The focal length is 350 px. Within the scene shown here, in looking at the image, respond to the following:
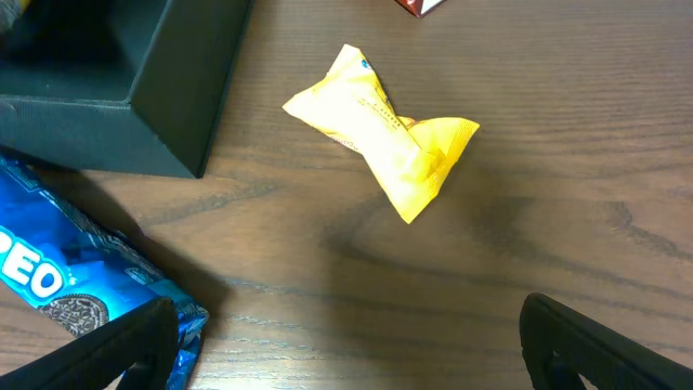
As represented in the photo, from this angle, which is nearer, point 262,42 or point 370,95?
point 370,95

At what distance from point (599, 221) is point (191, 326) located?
23.5cm

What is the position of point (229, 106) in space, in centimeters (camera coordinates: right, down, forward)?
(-8.1, -6.1, 24.8)

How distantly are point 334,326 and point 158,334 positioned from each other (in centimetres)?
11.4

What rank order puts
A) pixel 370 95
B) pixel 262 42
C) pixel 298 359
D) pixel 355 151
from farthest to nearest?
pixel 262 42
pixel 355 151
pixel 370 95
pixel 298 359

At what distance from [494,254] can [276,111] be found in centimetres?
16.8

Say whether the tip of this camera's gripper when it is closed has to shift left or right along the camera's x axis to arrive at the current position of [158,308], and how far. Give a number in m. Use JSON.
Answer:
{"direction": "left", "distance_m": 0.048}

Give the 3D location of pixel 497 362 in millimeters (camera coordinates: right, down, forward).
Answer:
(80, 88, 181)

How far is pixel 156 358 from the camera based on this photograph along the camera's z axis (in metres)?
0.089

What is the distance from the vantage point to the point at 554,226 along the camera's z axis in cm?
20.9

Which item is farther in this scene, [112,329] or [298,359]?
[298,359]

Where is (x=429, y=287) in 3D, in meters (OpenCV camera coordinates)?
(0.048, 0.053, 0.197)

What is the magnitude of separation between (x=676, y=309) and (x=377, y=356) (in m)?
0.164

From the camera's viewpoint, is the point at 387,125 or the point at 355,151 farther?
the point at 355,151

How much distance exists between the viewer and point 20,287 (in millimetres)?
164

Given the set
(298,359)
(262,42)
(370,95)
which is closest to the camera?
(298,359)

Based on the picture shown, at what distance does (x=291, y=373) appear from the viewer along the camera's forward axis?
0.182 meters

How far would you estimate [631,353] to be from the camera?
62mm

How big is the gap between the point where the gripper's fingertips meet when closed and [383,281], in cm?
10.7

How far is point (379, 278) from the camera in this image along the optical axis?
199 millimetres

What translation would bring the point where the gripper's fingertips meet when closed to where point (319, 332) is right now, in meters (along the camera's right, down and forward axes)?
(-0.012, 0.040, 0.094)

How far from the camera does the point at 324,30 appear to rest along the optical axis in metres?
0.273

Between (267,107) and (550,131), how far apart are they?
0.193 m

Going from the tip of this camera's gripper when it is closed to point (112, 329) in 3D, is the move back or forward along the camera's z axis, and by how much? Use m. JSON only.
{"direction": "back", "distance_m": 0.018}

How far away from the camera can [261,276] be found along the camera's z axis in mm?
201

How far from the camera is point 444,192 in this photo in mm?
219

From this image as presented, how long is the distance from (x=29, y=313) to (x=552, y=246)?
0.301 m
